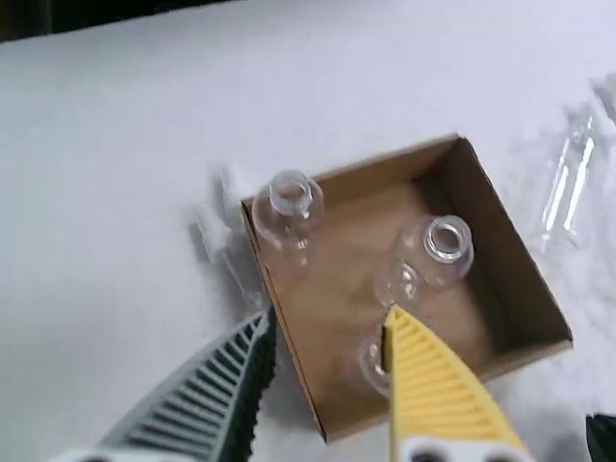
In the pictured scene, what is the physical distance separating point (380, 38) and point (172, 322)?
0.884ft

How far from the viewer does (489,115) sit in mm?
341

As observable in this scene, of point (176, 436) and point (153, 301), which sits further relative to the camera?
point (153, 301)

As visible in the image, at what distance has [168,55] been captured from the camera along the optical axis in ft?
1.123

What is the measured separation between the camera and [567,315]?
30.1cm

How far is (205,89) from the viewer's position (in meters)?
0.336

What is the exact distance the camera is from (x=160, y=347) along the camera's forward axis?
28.9cm

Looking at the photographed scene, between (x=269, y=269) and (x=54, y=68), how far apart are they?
228 mm

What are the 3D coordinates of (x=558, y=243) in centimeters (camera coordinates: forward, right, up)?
(31.4, 18.6, -1.2)

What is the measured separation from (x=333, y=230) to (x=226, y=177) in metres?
0.084

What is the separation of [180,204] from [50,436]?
0.552ft

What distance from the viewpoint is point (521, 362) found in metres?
0.236

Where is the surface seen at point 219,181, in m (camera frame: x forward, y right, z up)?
(0.319, -0.057, 0.033)

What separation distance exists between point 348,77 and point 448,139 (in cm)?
10.9

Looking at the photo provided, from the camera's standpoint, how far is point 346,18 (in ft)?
1.171

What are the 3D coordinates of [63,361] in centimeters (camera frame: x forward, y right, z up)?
(28.5, -15.3, -8.7)

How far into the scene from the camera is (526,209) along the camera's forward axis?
1.049ft

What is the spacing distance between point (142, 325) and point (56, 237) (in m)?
0.088

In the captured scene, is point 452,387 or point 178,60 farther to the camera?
point 178,60

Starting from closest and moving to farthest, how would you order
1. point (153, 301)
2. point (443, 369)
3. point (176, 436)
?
point (176, 436) → point (443, 369) → point (153, 301)

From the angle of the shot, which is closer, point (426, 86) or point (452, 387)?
point (452, 387)

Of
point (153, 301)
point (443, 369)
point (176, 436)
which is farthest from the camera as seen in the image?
point (153, 301)

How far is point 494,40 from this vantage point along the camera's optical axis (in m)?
0.359
